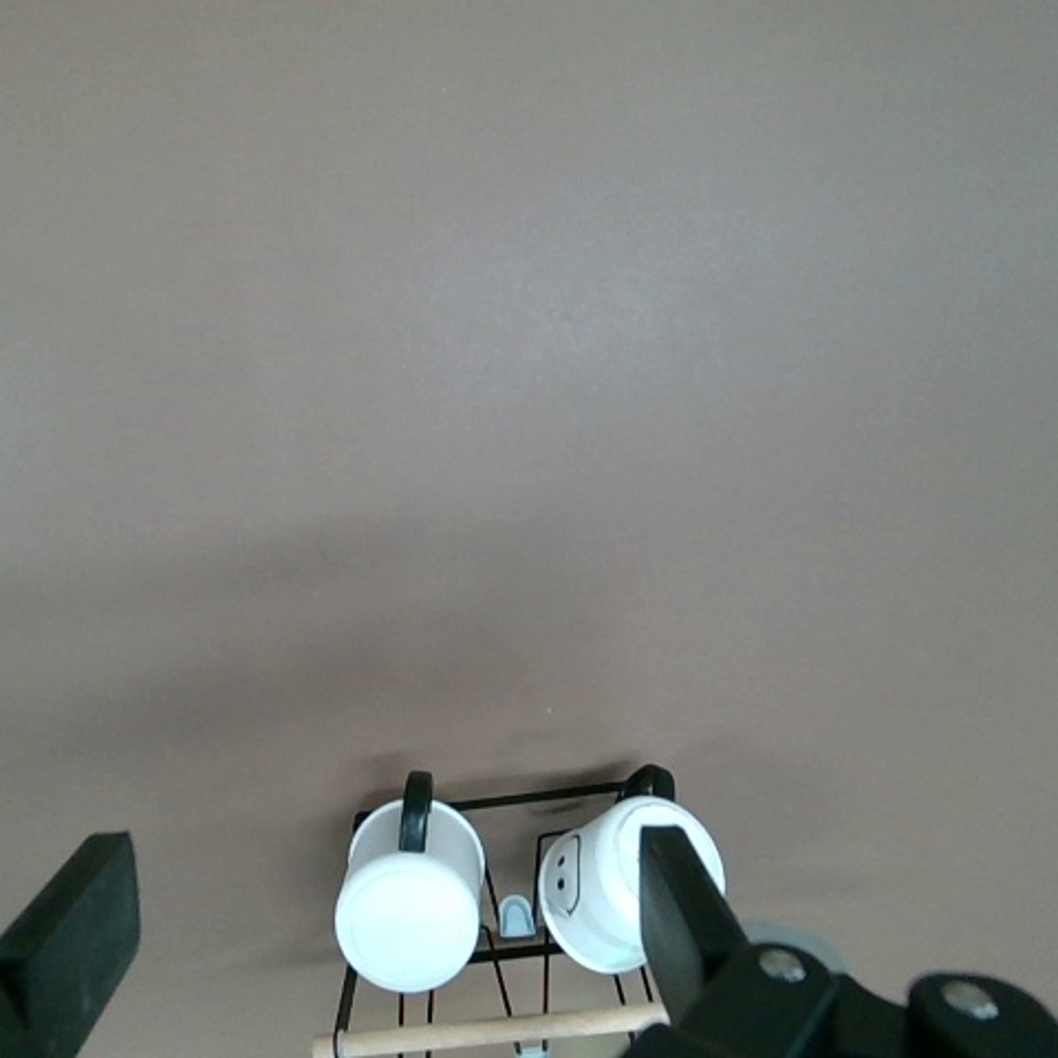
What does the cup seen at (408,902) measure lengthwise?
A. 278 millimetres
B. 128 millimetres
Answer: B.
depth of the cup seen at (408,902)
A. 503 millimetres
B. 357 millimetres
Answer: A.
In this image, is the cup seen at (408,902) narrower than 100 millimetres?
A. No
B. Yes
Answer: B.
